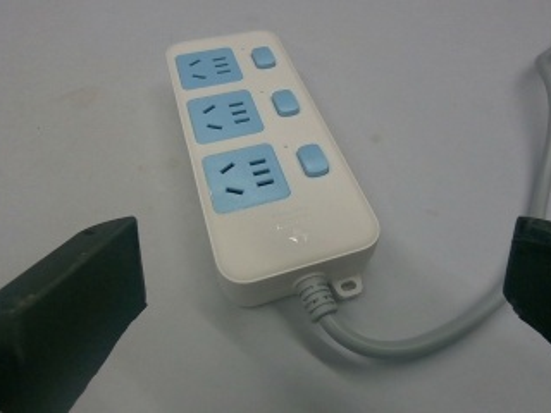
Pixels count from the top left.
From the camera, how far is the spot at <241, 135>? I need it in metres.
Looks like 0.186 metres.
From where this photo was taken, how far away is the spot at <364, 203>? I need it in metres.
That's 0.163 metres.
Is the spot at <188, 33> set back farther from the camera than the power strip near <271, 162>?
Yes
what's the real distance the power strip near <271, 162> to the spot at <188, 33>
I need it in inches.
About 6.7 inches, straight-line.
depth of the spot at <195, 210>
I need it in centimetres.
Roughly 19.6 centimetres from the viewpoint.
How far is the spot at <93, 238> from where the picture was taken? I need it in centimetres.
Looks like 7.9 centimetres.
